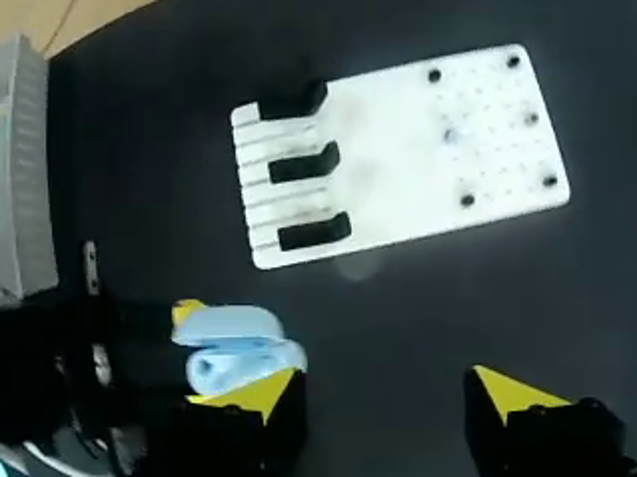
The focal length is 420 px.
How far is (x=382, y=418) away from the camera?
0.366 m

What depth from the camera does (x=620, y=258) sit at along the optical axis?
32.5 cm

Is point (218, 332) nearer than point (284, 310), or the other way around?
point (218, 332)

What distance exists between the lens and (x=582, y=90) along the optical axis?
0.336 m

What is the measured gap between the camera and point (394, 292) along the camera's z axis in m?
0.367

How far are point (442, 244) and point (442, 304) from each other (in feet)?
0.175

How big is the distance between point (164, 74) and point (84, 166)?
142mm

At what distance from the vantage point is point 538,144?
1.114 ft

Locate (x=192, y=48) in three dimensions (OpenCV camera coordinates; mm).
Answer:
(-146, -203, 418)

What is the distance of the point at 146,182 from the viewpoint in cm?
42.0

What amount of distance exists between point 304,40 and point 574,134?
28.2cm

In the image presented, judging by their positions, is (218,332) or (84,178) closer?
(218,332)

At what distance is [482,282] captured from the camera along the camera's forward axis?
352mm

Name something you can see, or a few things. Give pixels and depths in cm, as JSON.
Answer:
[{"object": "case", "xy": [238, 352], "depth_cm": 17.6}]

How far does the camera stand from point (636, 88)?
1.058 feet

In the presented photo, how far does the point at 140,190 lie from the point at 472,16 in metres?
0.384

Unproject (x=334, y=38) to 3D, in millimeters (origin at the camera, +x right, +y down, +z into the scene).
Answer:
(10, -197, 387)

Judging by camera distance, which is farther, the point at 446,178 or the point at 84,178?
the point at 84,178
